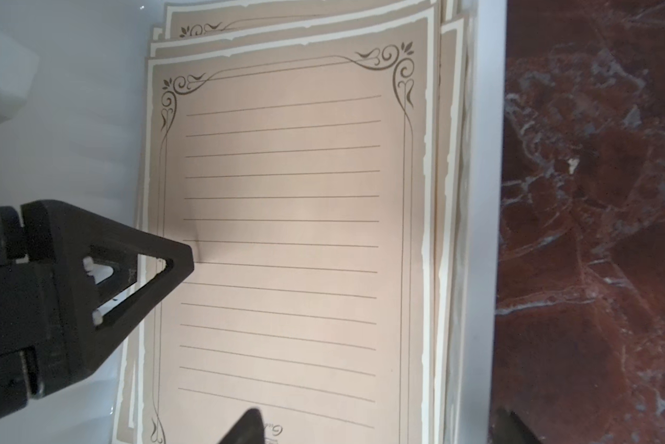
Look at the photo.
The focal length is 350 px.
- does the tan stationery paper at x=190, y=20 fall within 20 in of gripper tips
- Yes.
